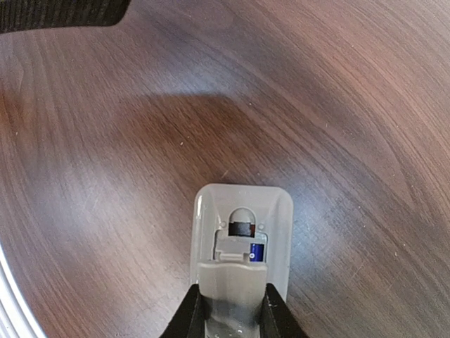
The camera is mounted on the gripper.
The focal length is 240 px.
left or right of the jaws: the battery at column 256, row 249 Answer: Pretty sure it's right.
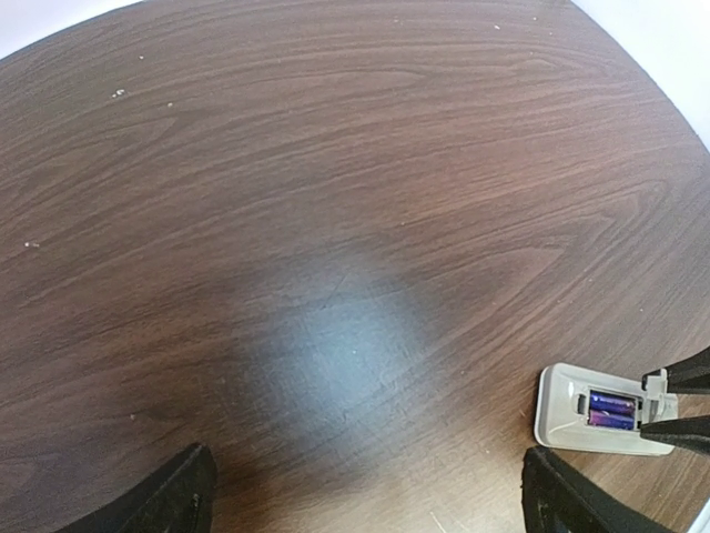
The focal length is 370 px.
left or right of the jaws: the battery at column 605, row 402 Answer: Pretty sure it's right.
